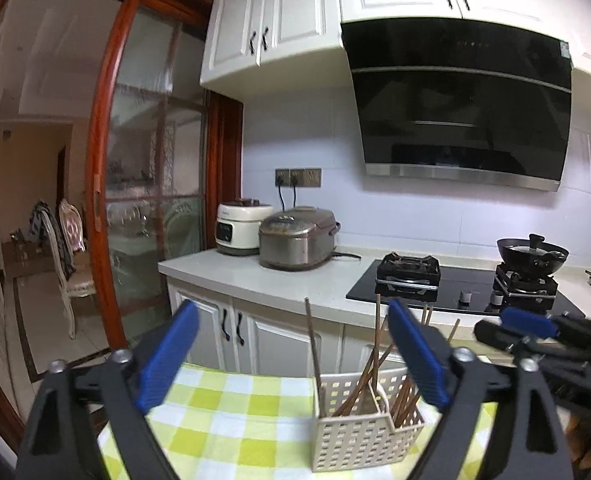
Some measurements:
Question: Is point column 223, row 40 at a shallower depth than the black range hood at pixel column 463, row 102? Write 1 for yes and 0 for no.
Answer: 0

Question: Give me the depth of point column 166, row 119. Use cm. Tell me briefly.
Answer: From the lens, point column 166, row 119 is about 108.2 cm away.

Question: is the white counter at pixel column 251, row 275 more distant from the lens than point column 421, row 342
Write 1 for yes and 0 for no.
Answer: 1

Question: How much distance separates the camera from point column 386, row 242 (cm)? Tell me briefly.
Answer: The camera is separated from point column 386, row 242 by 114.6 cm.

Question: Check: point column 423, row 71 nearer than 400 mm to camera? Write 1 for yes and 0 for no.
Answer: 0

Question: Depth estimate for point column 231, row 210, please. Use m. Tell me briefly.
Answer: The range from the camera to point column 231, row 210 is 1.117 m.

